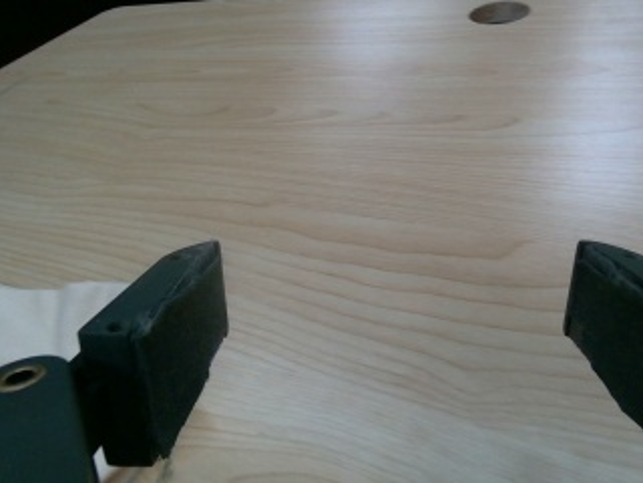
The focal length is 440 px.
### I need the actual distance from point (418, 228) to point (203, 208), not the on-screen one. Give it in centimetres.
12.5 centimetres

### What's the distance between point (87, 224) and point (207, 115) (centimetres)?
12.0 centimetres

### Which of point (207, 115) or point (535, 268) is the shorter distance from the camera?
Point (535, 268)

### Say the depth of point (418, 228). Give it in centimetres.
20.4 centimetres

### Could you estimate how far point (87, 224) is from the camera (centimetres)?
27.3 centimetres

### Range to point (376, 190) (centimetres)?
23.1 centimetres

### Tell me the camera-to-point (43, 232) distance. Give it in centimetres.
27.9 centimetres

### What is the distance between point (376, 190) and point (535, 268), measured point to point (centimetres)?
9.1 centimetres

